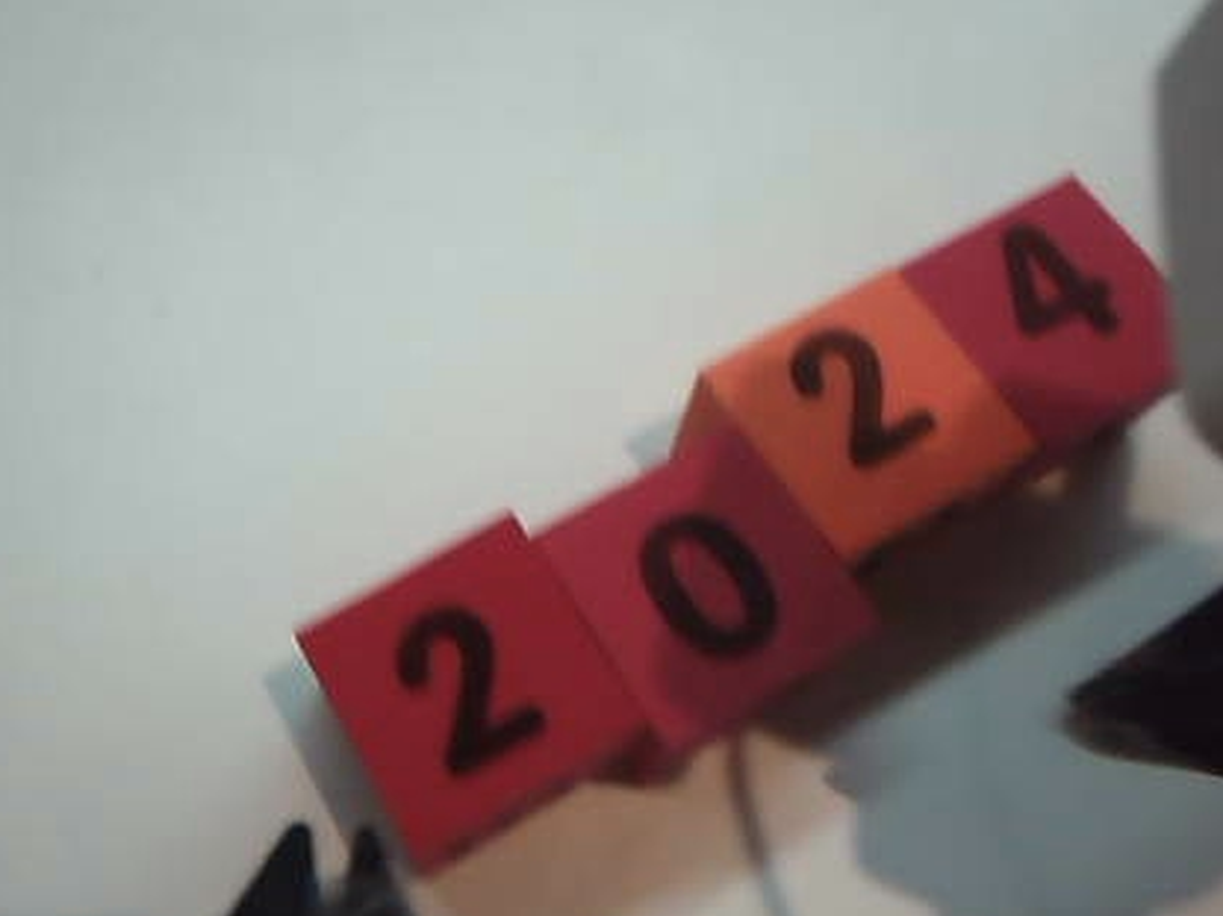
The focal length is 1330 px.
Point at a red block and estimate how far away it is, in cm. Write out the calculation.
Position in the image: (475, 693)
Opposite edges: (407, 574), (535, 803)
Apparent size = sqrt((535 - 407)**2 + (803 - 574)**2) = 262 px
Actual size ~ 5.0 cm
Depth = focal length * actual size / apparent size = 1330 * 5.0 / 262 = 25.4 cm
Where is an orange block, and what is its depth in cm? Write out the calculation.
Position in the image: (861, 402)
Opposite edges: (790, 325), (904, 530)
Apparent size = sqrt((904 - 790)**2 + (530 - 325)**2) = 235 px
Actual size ~ 4.9 cm
Depth = focal length * actual size / apparent size = 1330 * 4.9 / 235 = 27.7 cm
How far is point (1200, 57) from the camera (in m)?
0.145
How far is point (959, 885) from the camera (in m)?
0.285
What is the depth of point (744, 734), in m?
0.300
